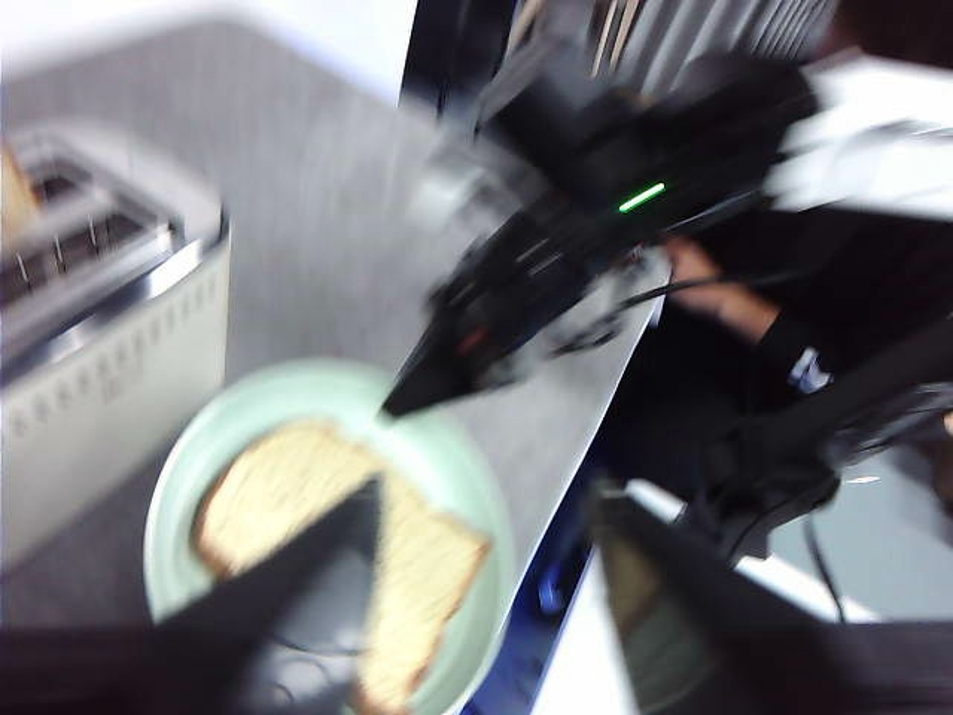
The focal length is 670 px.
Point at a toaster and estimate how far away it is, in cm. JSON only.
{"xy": [113, 282], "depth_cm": 39.9}
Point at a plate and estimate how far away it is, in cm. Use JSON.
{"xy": [425, 446], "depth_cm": 48.9}
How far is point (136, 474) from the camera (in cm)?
51.4
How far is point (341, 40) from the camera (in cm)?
142.3
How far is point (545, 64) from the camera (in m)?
0.29
